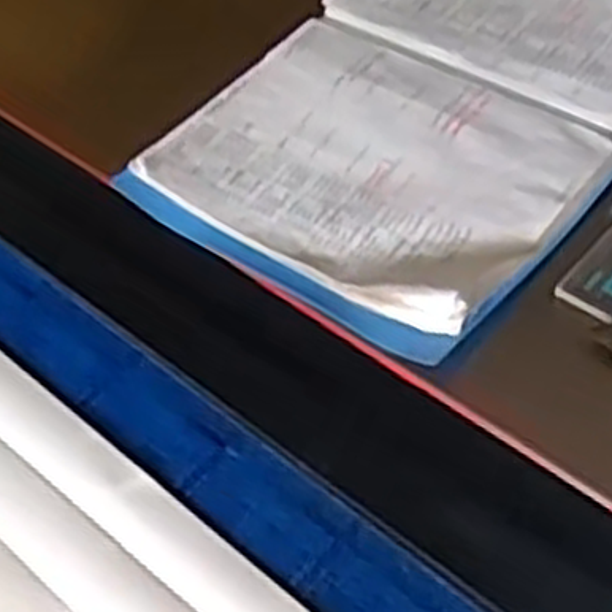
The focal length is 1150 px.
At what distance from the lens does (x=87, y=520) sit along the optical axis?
0.70m

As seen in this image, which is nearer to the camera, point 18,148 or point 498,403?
point 498,403

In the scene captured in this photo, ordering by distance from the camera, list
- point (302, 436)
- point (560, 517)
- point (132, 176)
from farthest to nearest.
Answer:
point (132, 176)
point (302, 436)
point (560, 517)

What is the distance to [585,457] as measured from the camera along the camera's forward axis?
0.66m

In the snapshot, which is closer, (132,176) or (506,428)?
(506,428)

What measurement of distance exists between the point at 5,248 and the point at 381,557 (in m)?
0.38

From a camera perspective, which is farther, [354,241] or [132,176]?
[132,176]

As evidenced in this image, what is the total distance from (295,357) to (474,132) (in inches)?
8.70

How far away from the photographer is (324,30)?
933 millimetres

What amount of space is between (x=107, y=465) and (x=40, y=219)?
23.0cm

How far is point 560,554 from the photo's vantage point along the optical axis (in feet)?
2.02

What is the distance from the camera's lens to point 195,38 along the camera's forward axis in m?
1.41

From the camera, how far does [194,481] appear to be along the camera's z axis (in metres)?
0.70

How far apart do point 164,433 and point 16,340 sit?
142mm

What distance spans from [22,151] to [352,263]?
0.31 m

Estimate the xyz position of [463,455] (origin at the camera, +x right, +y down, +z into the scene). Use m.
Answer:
(0.092, 0.087, 0.670)

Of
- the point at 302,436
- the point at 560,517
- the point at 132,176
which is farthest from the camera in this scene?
the point at 132,176

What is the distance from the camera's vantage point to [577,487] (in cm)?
64.3

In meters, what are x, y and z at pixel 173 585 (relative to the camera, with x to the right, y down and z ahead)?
(-0.072, 0.154, 0.663)

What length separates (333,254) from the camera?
30.70 inches

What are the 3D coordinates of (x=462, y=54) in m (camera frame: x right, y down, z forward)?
(0.121, -0.196, 0.878)

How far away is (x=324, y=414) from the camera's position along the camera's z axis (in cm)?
70.5

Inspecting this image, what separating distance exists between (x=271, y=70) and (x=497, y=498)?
425 millimetres
